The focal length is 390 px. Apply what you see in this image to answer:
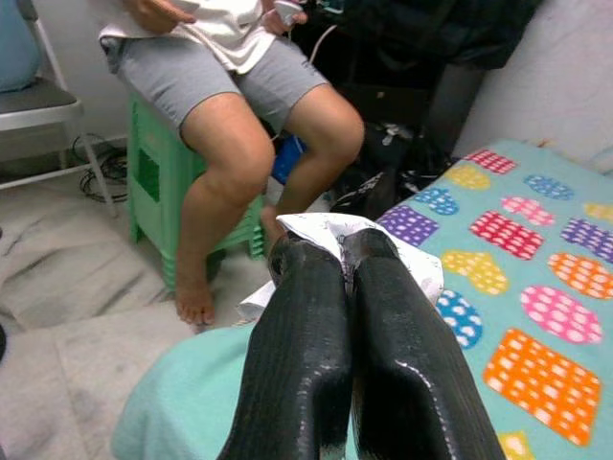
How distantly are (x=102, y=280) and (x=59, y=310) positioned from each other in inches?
5.38

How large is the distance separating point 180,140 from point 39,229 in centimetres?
80.5

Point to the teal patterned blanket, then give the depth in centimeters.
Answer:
(536, 317), 64.0 centimeters

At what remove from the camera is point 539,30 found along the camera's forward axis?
1161 millimetres

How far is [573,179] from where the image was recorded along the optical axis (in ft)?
3.605

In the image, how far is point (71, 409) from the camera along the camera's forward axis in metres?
0.842

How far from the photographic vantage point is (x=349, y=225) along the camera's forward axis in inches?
3.89

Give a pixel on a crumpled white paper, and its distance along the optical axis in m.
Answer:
(419, 268), 0.104 m

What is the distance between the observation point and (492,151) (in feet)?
3.856

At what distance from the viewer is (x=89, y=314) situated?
3.361ft

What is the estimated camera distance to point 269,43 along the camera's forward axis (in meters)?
0.880

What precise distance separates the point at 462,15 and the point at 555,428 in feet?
2.984

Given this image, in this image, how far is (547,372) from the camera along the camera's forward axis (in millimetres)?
556

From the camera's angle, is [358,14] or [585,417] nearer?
[585,417]

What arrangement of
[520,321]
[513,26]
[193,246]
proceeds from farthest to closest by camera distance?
1. [513,26]
2. [193,246]
3. [520,321]

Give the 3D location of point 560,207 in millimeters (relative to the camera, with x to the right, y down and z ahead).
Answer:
(628, -49, 955)

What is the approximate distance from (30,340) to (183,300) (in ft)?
1.250

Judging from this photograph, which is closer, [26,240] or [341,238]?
[341,238]

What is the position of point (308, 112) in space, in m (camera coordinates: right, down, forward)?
(0.001, -0.255, 0.859)
